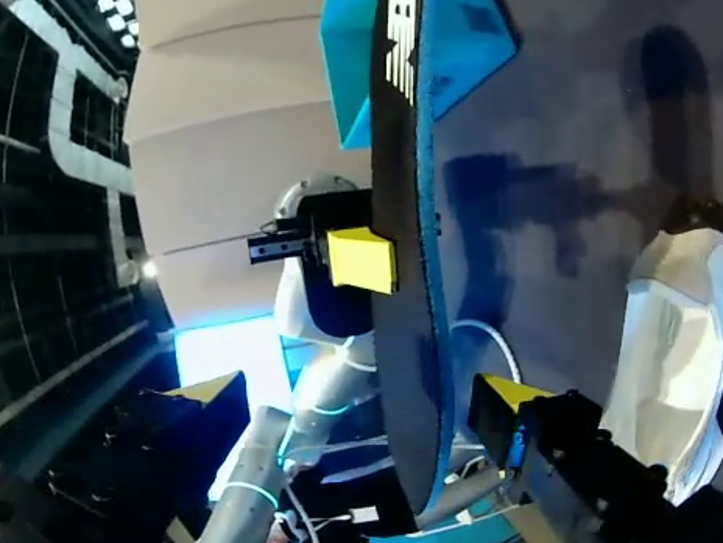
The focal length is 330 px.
depth to the spot at pixel (248, 161) ... 1.61 m
d(the spot at pixel (139, 78), the spot at pixel (566, 80)) ... 2.18 m
the spot at pixel (566, 80) or the spot at pixel (462, 354) nearer camera ... The spot at pixel (566, 80)
depth to the spot at pixel (139, 78) ... 1.40 m
the spot at pixel (581, 264) or the spot at pixel (112, 83) farther away ... The spot at pixel (112, 83)
